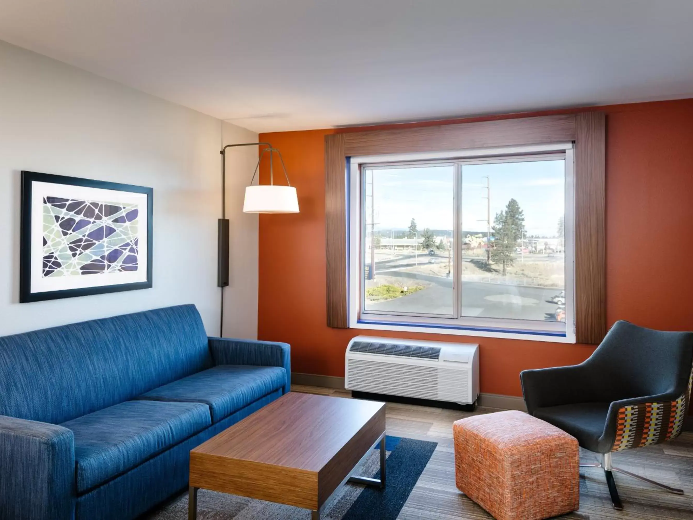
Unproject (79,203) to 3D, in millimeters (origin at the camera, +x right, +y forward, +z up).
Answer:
(-1692, 3236, 356)

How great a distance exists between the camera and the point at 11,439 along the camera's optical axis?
83.8 inches

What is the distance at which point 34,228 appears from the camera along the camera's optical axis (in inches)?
117

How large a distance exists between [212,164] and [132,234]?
1.13 meters

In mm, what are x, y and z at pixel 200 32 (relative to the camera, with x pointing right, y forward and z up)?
(-754, 2632, 1182)

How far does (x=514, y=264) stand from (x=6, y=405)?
367cm

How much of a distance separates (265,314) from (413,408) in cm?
177

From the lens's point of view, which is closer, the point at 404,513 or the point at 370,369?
the point at 404,513

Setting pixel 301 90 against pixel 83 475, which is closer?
pixel 83 475

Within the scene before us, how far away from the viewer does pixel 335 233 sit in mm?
4717

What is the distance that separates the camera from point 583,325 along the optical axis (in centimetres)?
389

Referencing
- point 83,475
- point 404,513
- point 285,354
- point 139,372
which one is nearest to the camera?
point 83,475

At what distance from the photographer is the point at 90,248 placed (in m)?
3.33

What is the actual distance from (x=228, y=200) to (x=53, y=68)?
6.09 ft

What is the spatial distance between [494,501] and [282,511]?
3.57 ft

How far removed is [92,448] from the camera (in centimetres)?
232

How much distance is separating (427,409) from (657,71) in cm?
298

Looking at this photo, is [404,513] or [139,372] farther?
[139,372]

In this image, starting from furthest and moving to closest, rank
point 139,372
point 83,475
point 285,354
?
point 285,354
point 139,372
point 83,475

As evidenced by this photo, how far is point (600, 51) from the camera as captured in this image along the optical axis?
2805mm

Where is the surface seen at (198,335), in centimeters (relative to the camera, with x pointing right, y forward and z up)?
(-115, 394, -59)

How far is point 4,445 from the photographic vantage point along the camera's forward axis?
84.4 inches

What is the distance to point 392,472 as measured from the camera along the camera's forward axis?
3.03m
